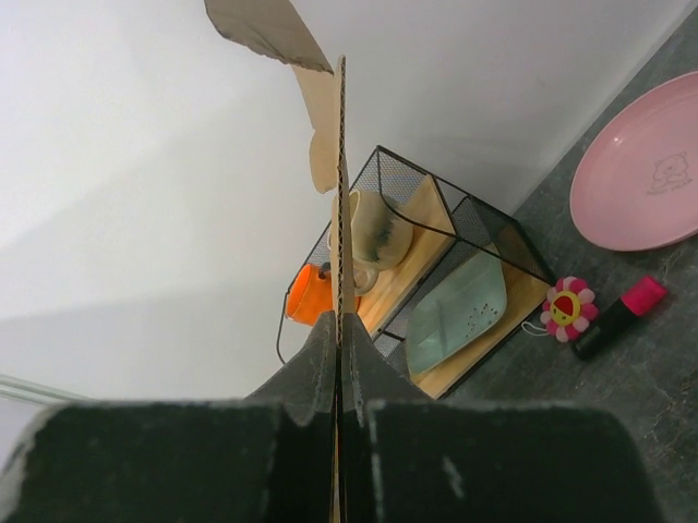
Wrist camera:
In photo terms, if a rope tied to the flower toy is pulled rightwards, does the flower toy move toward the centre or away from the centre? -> away from the centre
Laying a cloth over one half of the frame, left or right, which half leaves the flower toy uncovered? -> left
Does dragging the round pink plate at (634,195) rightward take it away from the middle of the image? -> yes
